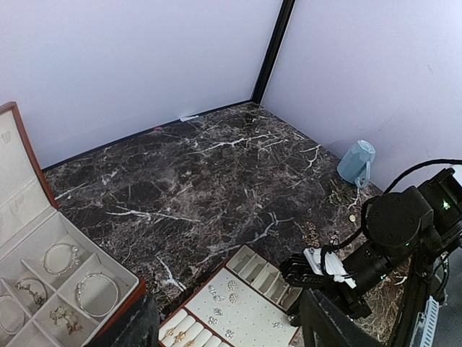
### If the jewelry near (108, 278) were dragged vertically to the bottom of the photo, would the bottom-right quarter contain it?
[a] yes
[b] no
[b] no

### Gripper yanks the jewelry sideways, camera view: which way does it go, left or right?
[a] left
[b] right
[b] right

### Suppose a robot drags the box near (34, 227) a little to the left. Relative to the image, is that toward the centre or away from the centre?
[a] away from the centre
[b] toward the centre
[a] away from the centre

